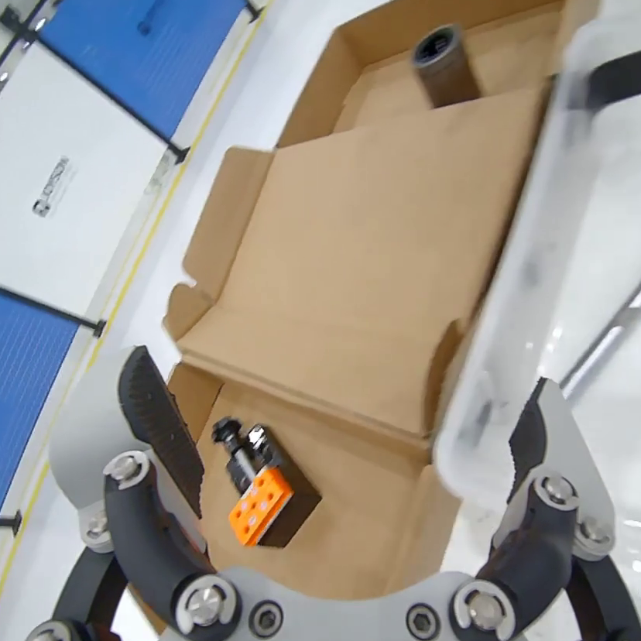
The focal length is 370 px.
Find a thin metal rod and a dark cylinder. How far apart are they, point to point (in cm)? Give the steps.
Thin metal rod: at (624, 316), depth ≈ 23.2 cm
Dark cylinder: at (443, 70), depth ≈ 33.5 cm
Difference across the image ≈ 25.7 cm
Depth difference = 33.5 − 23.2 = 10.3 cm
Total distance = √(difference across the image² + depth difference²) = √(25.7² + 10.3²) = 27.7 cm
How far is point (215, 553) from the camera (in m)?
0.36
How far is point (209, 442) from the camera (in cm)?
42.5
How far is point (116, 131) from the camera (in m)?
2.31
